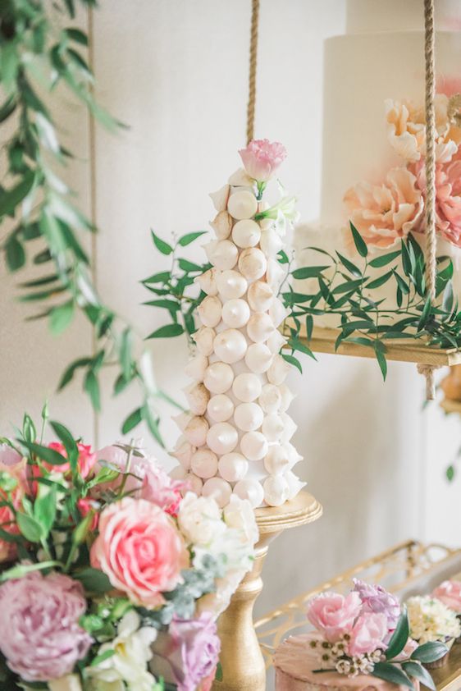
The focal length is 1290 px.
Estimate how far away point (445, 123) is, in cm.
145.7
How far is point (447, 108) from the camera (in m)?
1.47
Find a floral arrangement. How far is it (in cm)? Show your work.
Position in the image: (368, 636)
Opposite edges: (308, 606), (431, 677)
Size in the image = √((431 − 308)² + (677 − 606)²) = 142 px
Physical size ≈ 14.8 cm
Depth = focal length × physical size / size in the image = 1290 × 14.8 / 142 = 134.5 cm
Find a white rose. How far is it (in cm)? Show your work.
Position in the image: (200, 519)
Opposite edges: (188, 492), (211, 542)
Size in the image = √((211 − 188)² + (542 − 492)²) = 55 px
Physical size ≈ 4.9 cm
Depth = focal length × physical size / size in the image = 1290 × 4.9 / 55 = 114.9 cm
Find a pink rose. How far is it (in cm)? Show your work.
Position in the image: (139, 551)
Opposite edges: (116, 501), (164, 601)
Size in the image = √((164 − 116)² + (601 − 501)²) = 111 px
Physical size ≈ 9.3 cm
Depth = focal length × physical size / size in the image = 1290 × 9.3 / 111 = 108.1 cm
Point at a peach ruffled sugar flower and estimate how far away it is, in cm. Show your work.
Position in the image: (385, 208)
Opposite edges: (357, 228), (417, 185)
Size in the image = √((417 − 357)² + (228 − 185)²) = 74 px
Physical size ≈ 8.3 cm
Depth = focal length × physical size / size in the image = 1290 × 8.3 / 74 = 144.7 cm
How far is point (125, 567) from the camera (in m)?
1.09
